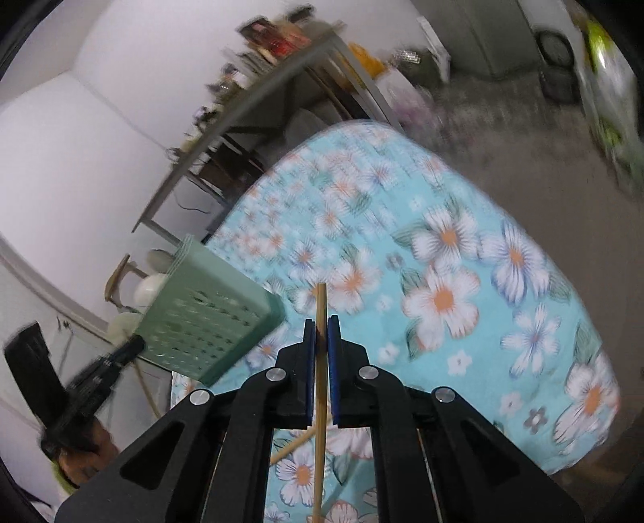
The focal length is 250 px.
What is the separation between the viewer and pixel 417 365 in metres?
0.165

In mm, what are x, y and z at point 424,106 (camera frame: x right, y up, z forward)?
(590, 896, 1083)

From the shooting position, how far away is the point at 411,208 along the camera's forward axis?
24.8cm

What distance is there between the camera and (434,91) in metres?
1.311

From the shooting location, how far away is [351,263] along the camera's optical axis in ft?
0.866

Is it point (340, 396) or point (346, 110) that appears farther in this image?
point (346, 110)

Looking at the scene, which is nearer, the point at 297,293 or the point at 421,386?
the point at 421,386

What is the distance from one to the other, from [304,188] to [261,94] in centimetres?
47.2

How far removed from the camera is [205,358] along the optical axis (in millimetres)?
291

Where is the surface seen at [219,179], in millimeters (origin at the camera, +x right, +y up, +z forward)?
(-700, 607, 1566)

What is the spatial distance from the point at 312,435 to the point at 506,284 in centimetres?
20.2

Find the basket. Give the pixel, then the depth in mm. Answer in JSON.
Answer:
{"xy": [209, 318], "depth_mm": 259}

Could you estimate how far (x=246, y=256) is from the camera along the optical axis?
0.443m

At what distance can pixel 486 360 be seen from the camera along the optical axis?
13.2cm

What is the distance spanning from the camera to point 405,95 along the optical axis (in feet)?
3.647

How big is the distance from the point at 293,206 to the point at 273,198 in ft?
0.328

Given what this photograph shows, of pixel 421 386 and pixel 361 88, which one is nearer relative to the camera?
pixel 421 386

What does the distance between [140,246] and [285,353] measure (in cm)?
179.2
